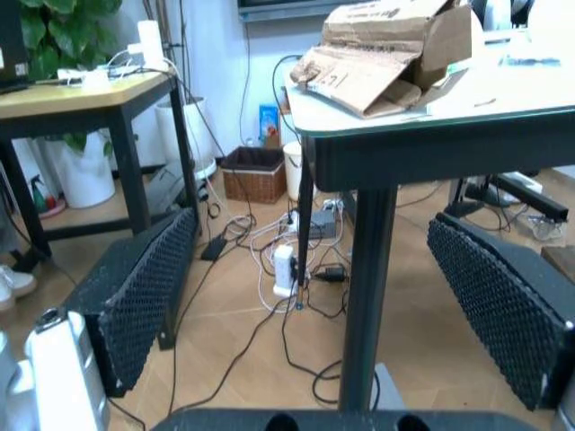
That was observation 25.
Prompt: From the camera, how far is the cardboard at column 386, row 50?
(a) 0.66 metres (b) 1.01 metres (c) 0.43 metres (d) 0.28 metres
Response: (d) 0.28 metres

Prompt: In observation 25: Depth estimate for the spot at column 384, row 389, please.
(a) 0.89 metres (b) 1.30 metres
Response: (a) 0.89 metres

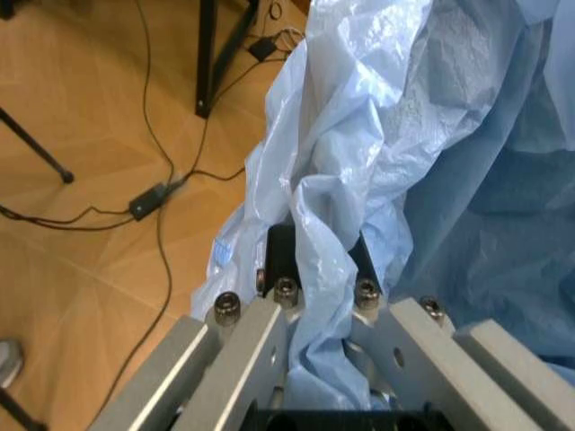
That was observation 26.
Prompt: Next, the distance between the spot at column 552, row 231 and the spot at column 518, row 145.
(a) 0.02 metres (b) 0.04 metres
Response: (b) 0.04 metres

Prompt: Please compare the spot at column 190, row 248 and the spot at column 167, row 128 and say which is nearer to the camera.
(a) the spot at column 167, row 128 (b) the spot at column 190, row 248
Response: (b) the spot at column 190, row 248

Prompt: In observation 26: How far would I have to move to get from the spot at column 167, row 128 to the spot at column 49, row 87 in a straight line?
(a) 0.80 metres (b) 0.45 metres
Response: (b) 0.45 metres

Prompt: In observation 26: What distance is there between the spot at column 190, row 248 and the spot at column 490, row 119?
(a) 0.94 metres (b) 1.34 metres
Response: (a) 0.94 metres

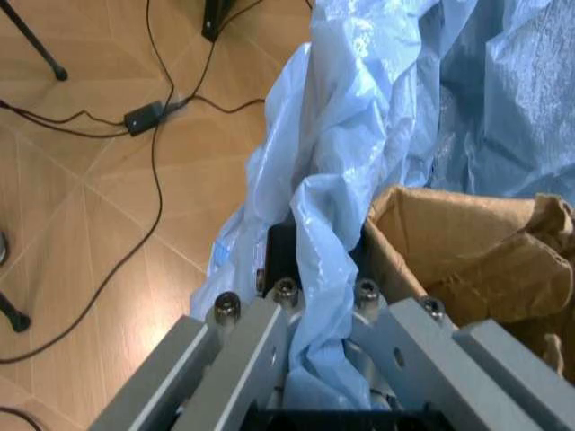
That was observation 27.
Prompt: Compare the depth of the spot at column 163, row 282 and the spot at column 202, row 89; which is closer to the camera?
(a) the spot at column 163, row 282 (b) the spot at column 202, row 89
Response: (a) the spot at column 163, row 282

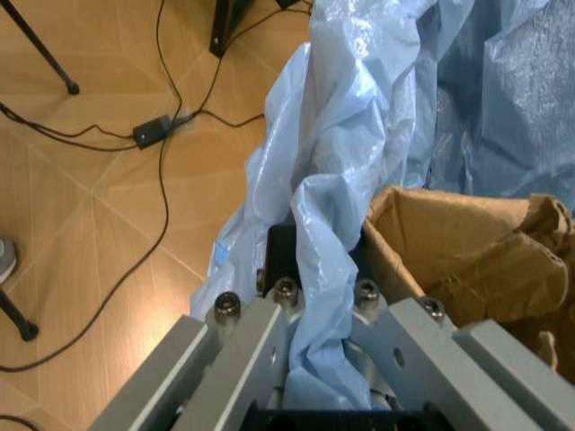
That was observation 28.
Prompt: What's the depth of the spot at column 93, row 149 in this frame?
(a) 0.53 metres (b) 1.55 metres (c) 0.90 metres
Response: (c) 0.90 metres

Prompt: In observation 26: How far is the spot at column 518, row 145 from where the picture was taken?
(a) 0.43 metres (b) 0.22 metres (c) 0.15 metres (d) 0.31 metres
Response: (c) 0.15 metres

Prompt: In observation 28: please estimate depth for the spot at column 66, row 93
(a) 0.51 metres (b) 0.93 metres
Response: (b) 0.93 metres

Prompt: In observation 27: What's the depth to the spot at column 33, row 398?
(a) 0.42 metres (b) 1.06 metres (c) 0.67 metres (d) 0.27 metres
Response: (c) 0.67 metres

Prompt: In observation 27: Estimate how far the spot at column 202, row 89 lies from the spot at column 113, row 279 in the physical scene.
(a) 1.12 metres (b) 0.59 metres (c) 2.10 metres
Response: (b) 0.59 metres

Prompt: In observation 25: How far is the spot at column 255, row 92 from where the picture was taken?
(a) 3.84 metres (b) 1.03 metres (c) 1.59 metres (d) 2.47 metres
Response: (d) 2.47 metres

